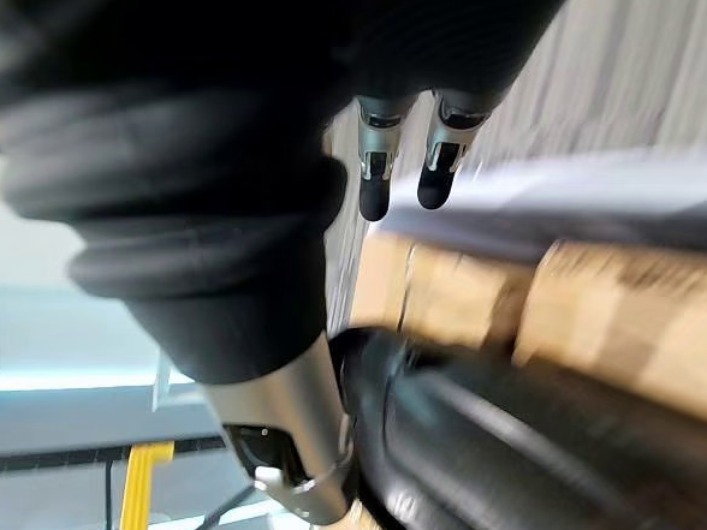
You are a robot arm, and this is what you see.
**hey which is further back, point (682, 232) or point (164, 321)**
Point (682, 232)

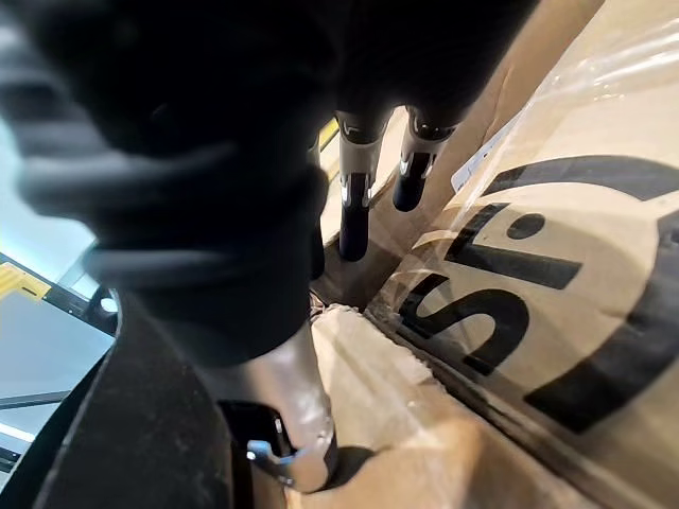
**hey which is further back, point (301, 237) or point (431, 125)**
Point (431, 125)

